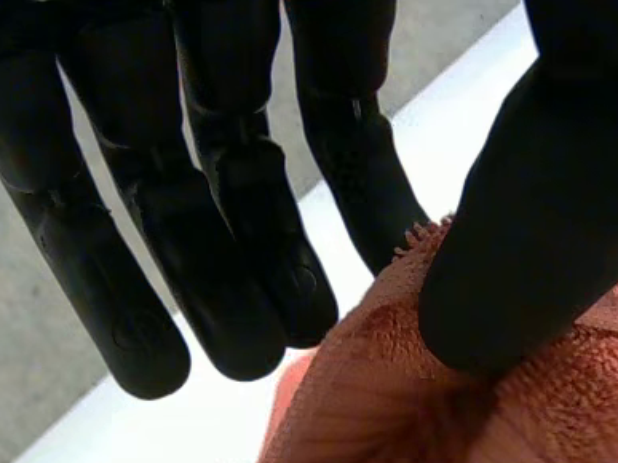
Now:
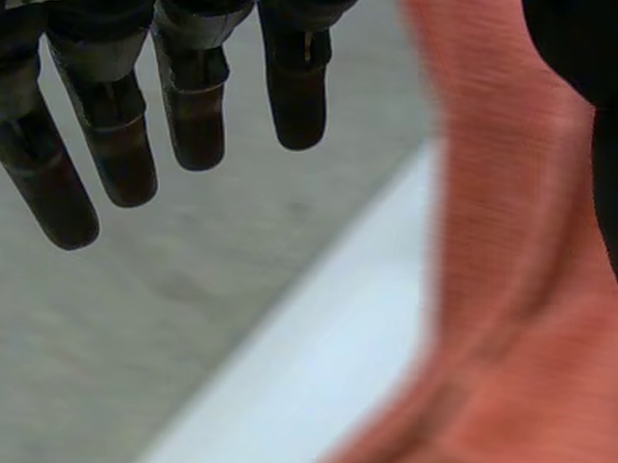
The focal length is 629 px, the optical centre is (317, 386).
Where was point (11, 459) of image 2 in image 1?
[15, 300]
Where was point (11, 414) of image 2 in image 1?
[19, 247]
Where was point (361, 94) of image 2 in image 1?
out of view
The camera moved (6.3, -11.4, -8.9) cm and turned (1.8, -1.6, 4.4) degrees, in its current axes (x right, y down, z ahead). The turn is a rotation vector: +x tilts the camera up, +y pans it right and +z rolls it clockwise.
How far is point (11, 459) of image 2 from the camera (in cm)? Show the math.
In image 1: (15, 300)
Lens distortion: small
Corrected for the turn = (15, 300) rotated by (-1.8, 1.6, -4.4) degrees = (32, 343)
Disparity in y = 343 - 459 = -116 px
Pixels from centre = 343 - 386 = -43 px
Depth = (focal length * move down - pixels from centre * move ahead) / disparity = (629 * (-11.4) - (-43) * (-8.9)) / (-116) = (-7170.6 - 382.7) / (-116) = -7553.3 / (-116) = 65.1 cm
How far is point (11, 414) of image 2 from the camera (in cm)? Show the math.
In image 1: (19, 247)
Lens distortion: small
Corrected for the turn = (19, 247) rotated by (-1.8, 1.6, -4.4) degrees = (33, 291)
Disparity in y = 291 - 414 = -123 px
Pixels from centre = 291 - 386 = -95 px
Depth = (focal length * move down - pixels from centre * move ahead) / disparity = (629 * (-11.4) - (-95) * (-8.9)) / (-123) = (-7170.6 - 845.5) / (-123) = -8016.1 / (-123) = 65.2 cm
